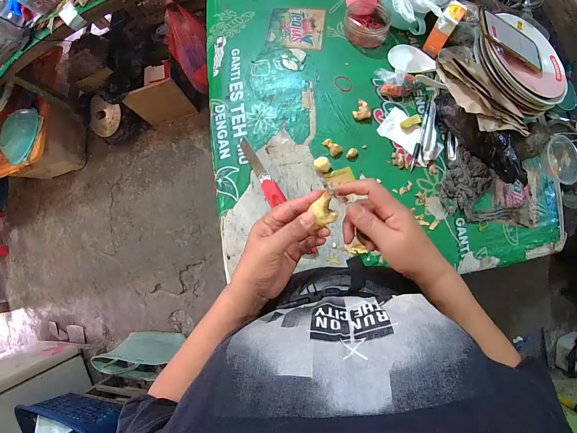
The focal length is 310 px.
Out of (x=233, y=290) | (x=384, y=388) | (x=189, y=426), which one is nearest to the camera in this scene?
(x=189, y=426)

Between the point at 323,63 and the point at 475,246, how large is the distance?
17.83 inches

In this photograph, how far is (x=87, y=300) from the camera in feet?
4.66

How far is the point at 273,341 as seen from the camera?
0.798ft

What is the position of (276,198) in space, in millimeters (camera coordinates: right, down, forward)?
(-20, -31, 515)

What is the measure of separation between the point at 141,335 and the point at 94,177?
90.2 cm

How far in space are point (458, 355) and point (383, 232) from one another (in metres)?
0.16

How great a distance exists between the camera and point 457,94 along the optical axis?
0.40 metres

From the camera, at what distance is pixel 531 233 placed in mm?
476

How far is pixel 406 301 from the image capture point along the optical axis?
0.28 metres

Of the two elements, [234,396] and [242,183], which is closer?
[234,396]

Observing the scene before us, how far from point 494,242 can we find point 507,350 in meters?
0.25

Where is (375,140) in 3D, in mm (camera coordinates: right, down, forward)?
(157, -138, 528)

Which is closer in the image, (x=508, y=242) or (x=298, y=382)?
(x=298, y=382)

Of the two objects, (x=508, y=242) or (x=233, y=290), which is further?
(x=508, y=242)

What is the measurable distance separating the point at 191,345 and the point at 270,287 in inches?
5.10

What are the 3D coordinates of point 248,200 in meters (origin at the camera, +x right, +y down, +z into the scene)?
(-0.071, -0.029, 0.540)

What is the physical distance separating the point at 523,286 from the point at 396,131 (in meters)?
1.25

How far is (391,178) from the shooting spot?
1.713 ft

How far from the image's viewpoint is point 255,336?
9.73 inches

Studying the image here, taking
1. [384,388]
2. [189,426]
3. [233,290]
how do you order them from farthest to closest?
1. [233,290]
2. [384,388]
3. [189,426]

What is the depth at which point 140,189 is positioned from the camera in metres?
1.44

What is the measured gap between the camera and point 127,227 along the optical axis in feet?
4.70
